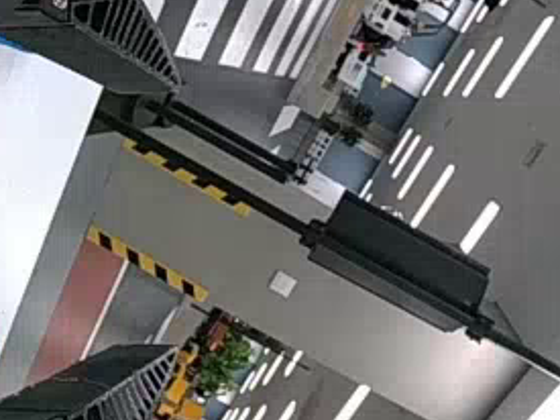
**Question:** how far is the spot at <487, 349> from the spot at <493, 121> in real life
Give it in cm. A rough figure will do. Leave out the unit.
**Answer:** 389

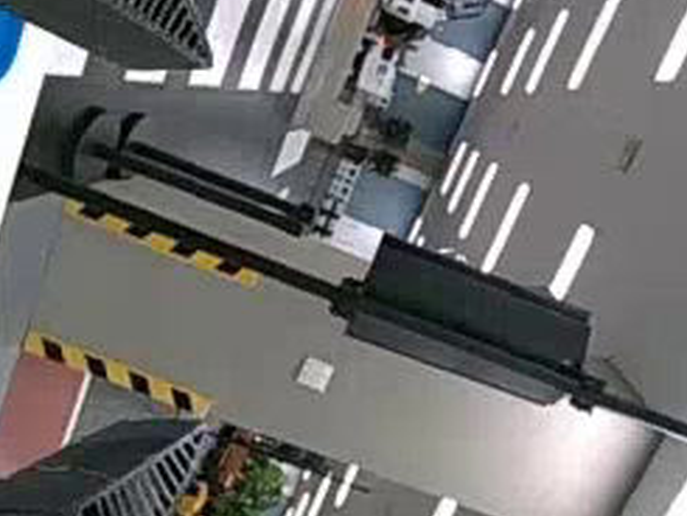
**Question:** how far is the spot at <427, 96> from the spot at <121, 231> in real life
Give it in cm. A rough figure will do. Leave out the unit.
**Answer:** 961

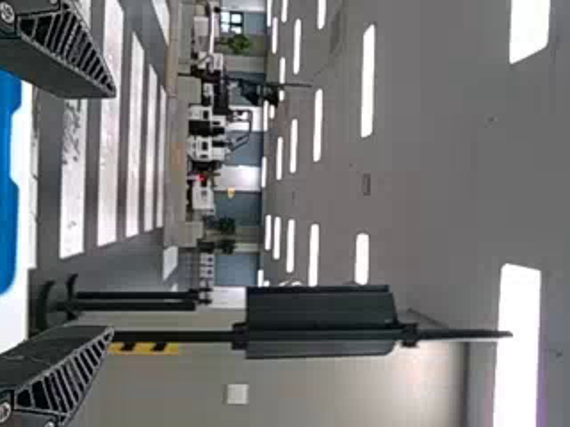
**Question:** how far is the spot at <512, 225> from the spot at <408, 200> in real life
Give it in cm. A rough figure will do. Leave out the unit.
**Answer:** 123

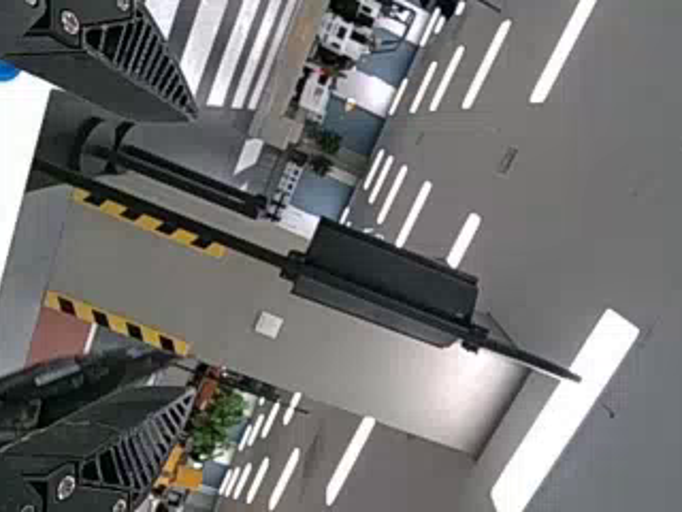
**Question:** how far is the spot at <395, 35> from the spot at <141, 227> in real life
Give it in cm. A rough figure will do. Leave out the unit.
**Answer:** 961

